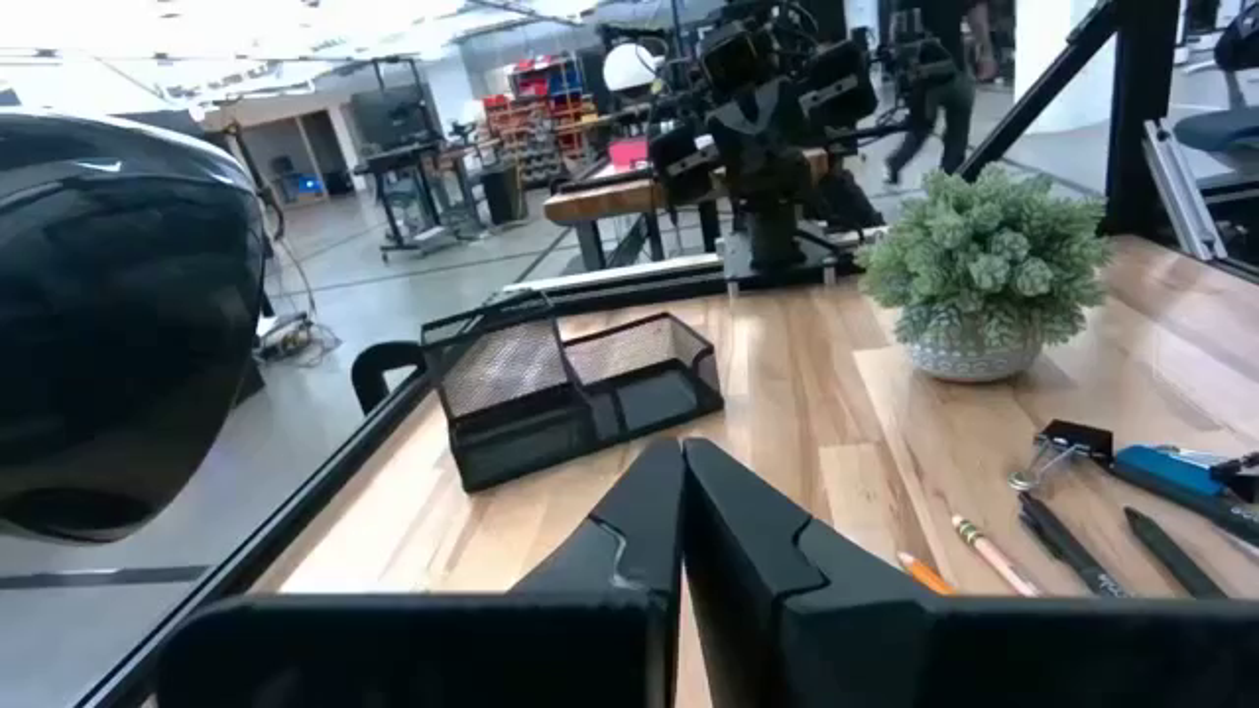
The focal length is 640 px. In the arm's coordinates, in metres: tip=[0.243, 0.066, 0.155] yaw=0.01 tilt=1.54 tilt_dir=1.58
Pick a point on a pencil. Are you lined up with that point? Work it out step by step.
Pencil: at (968, 530)
Spot straight below the gripper: below the picture
Offset right in the picture ≈ 0.128 m
Offset up in the picture ≈ 0.175 m
Picture right, in the arm's axes = (cos(yaw), sin(yaw)) = (cos(0.01), sin(0.01)) = (1.000, 0.010)
Picture up, in the arm's axes = (-sin(yaw), cos(yaw)) = (-0.010, 1.000)
Move = offset right × picture right + offset up × picture up = 0.128 × (1.000, 0.010) + 0.175 × (-0.010, 1.000) = (0.126, 0.176) m
New position = tip + move = (0.243, 0.066) + (0.126, 0.176) = (0.369, 0.242) m
Length of the move = √(0.126² + 0.176²) = 0.216 m
Lined up (within 0.02 m)? 0.216 ≥ 0.02, so no
